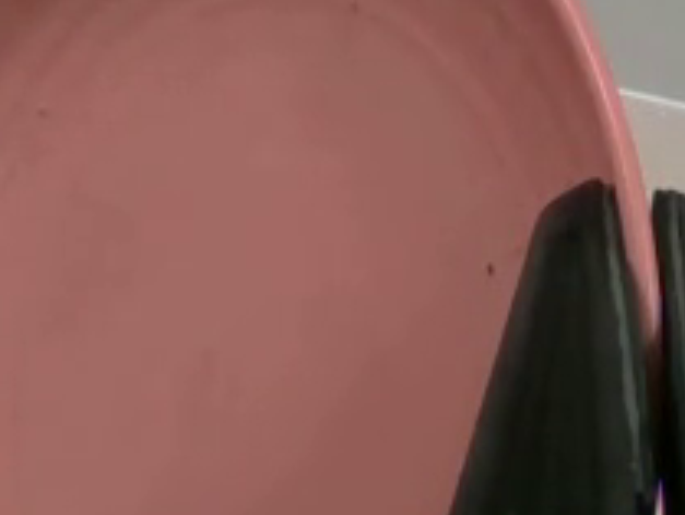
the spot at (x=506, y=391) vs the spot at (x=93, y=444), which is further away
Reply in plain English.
The spot at (x=93, y=444) is deeper.
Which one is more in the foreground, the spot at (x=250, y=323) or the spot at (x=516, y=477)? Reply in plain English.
Looks like the spot at (x=516, y=477).
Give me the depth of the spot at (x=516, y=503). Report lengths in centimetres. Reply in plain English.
The camera is 8.1 cm from the spot at (x=516, y=503).
